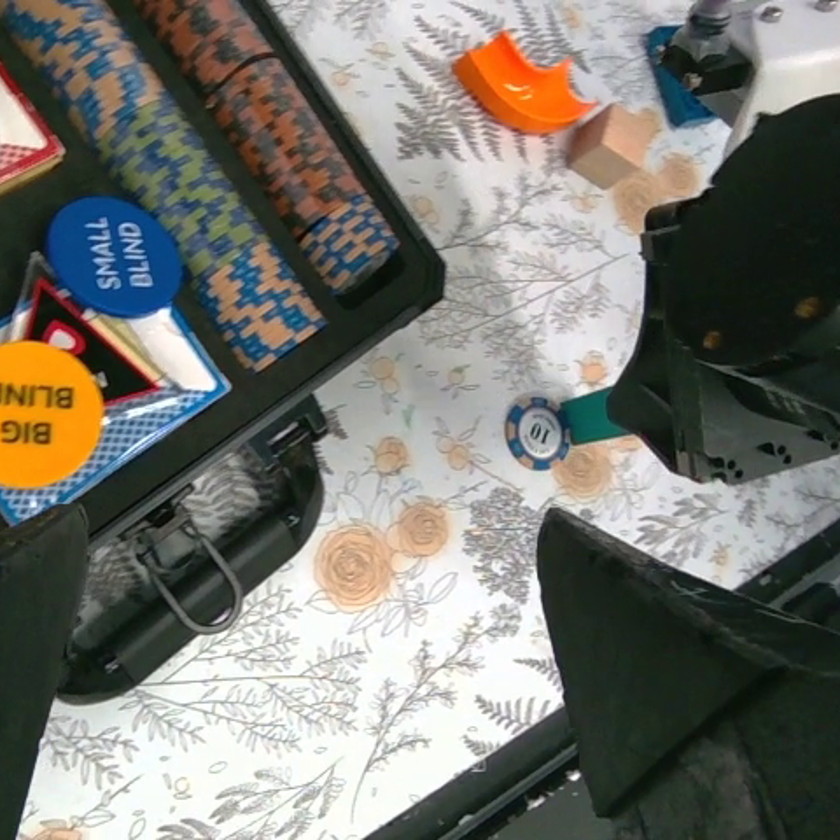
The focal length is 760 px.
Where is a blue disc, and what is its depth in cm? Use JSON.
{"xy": [109, 249], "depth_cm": 26.8}
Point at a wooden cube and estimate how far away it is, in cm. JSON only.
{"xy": [609, 140], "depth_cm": 41.7}
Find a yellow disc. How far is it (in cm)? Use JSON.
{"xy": [21, 412], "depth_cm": 24.3}
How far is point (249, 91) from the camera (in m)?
0.30
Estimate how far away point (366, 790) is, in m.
0.34
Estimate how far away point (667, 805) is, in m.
0.09
